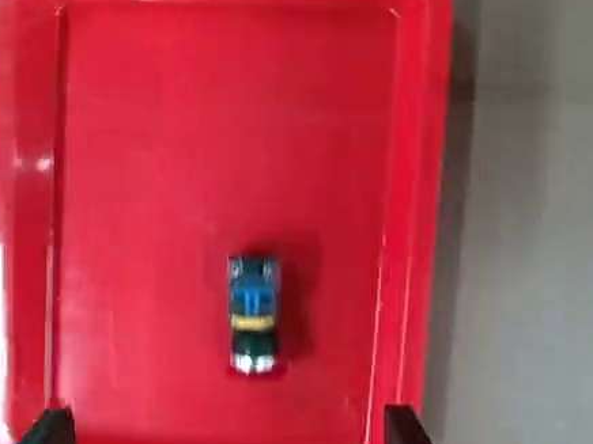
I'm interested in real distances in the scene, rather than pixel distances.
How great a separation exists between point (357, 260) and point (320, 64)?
0.123 metres

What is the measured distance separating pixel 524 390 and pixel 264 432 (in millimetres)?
167

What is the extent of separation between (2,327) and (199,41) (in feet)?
0.715

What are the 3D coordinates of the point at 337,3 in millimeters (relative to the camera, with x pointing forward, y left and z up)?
(317, -24, 131)

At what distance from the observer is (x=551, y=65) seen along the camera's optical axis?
32.5cm

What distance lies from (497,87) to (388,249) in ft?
0.388

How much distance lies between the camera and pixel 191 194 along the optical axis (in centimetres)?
33.4

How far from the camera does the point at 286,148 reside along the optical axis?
1.082ft

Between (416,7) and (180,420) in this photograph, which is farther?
(180,420)

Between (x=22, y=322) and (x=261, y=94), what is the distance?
0.689 ft

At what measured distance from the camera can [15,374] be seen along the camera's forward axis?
32.2cm

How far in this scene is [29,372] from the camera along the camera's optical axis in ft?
1.084

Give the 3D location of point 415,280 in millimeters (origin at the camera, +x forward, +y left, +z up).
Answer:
(305, -67, -33)

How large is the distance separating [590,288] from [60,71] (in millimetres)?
360

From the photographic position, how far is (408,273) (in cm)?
30.5

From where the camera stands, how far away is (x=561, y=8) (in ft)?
1.061

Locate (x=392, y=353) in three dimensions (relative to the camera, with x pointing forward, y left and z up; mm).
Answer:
(316, -57, -79)

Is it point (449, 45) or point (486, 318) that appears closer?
point (449, 45)

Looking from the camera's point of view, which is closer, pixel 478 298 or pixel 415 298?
pixel 415 298

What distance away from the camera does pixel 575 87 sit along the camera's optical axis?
0.326m

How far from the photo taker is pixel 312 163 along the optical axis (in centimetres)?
33.0
